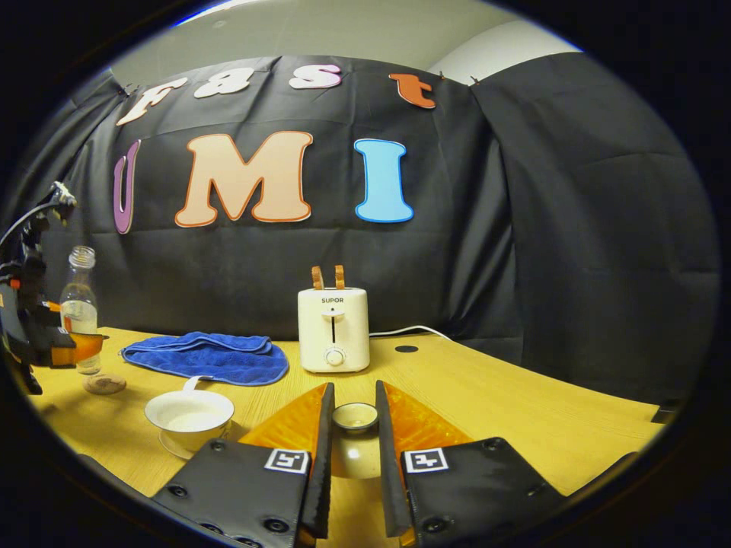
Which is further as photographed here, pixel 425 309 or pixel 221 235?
pixel 425 309

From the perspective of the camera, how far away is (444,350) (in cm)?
54.6

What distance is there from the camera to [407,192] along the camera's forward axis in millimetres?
677

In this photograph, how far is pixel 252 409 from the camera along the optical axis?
26.1 cm

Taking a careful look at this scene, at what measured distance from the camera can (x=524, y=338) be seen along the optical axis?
2.108ft

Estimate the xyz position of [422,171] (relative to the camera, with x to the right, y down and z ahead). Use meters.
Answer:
(0.180, -0.362, 0.688)

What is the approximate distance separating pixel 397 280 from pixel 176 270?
624 millimetres

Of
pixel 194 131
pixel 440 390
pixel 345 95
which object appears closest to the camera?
pixel 440 390

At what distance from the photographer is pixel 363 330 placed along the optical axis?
436 millimetres

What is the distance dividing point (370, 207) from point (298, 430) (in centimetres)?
64.3

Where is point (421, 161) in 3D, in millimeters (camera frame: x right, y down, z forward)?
(179, -404, 689)

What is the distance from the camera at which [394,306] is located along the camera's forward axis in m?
0.68

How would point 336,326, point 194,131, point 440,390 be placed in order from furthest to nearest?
point 194,131 → point 336,326 → point 440,390

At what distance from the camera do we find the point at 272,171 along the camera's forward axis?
1.901 ft

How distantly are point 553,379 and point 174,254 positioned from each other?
90.3 cm

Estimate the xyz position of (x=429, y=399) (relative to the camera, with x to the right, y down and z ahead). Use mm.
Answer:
(94, 204, 300)

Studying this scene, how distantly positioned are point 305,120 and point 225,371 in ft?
2.56

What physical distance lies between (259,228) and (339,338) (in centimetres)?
38.7

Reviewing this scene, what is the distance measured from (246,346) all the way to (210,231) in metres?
0.35

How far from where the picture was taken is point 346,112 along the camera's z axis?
64.0 cm

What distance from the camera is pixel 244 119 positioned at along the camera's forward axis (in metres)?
0.55

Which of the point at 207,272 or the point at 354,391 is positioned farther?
the point at 207,272
